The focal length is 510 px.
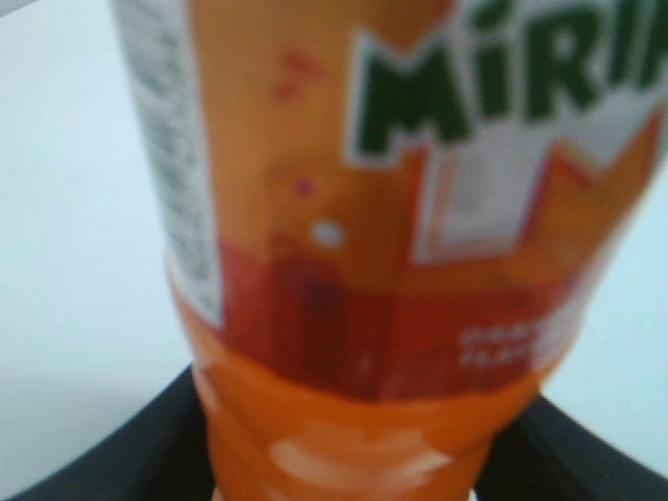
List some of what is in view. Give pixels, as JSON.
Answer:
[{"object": "bottle", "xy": [396, 261]}]

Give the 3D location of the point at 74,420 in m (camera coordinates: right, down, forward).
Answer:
(-0.080, 0.057, 0.159)

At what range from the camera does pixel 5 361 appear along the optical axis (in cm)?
17.5

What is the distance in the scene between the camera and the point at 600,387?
174 millimetres

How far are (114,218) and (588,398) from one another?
0.20 meters

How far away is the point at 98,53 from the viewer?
384mm

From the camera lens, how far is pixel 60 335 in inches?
7.25

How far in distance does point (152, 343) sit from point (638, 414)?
164 millimetres

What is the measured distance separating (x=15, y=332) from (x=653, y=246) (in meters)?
0.26

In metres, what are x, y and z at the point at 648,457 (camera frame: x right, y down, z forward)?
(0.095, 0.067, 0.156)

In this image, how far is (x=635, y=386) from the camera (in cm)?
17.5

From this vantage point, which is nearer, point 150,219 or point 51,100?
point 150,219

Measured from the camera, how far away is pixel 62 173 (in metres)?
0.26

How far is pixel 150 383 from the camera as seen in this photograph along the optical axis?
0.558ft

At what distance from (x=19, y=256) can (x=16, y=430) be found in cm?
8.5

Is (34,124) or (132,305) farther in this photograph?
(34,124)

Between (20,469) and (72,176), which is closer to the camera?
(20,469)

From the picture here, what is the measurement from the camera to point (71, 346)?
7.11 inches
